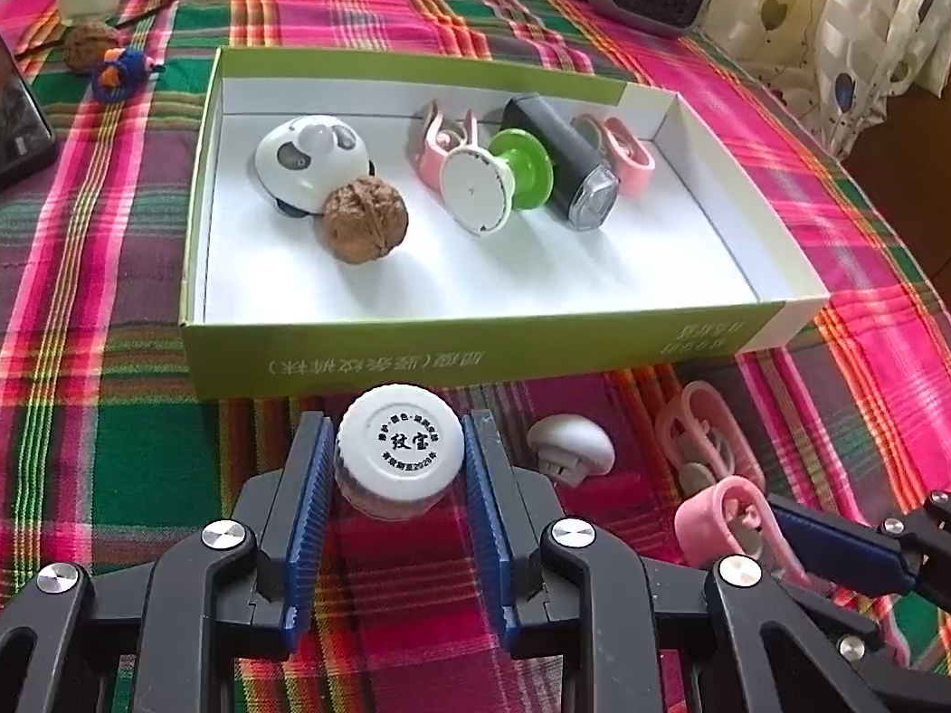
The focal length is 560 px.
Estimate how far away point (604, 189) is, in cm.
20.7
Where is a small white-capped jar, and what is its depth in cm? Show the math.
Location: (400, 445)
Edges: (397, 519), (404, 384)
Size in pixels = √((404 - 397)² + (519 - 384)²) = 135 px
Real size ≈ 2.8 cm
Depth = focal length × real size / size in pixels = 560 × 2.8 / 135 = 11.6 cm
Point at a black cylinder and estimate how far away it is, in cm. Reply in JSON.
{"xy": [563, 169], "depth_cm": 21.7}
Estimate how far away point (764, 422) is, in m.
0.18
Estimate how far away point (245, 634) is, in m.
0.07
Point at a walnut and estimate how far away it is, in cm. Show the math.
Location: (366, 221)
Edges: (323, 242), (403, 200)
Size in pixels = √((403 - 323)² + (242 - 200)²) = 90 px
Real size ≈ 3.0 cm
Depth = focal length × real size / size in pixels = 560 × 3.0 / 90 = 18.7 cm
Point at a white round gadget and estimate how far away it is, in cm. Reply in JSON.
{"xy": [309, 160], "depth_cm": 19.6}
